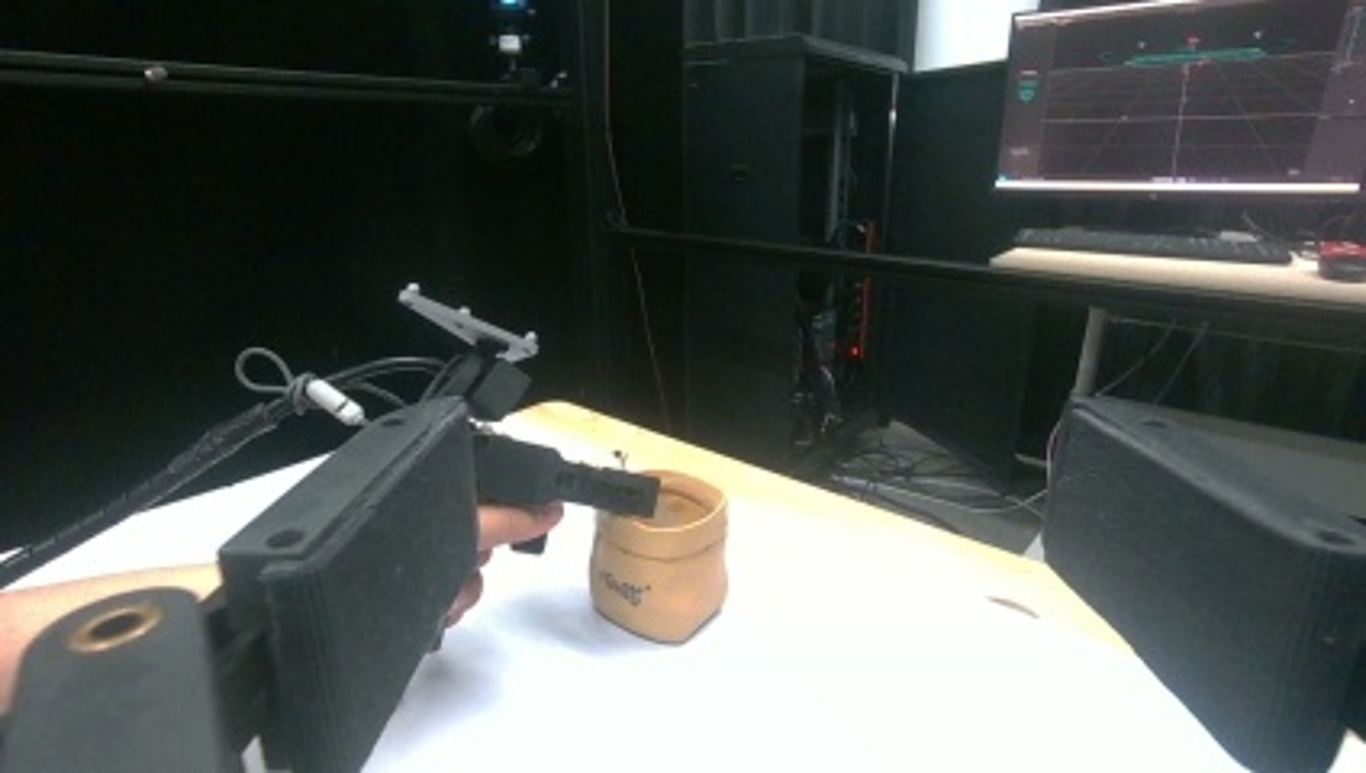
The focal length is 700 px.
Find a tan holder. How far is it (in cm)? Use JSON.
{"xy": [655, 568], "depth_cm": 38.4}
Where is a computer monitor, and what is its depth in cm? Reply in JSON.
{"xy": [1177, 98], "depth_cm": 130.6}
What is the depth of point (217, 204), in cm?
110.6
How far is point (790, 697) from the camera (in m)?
0.362
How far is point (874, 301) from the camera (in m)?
2.219
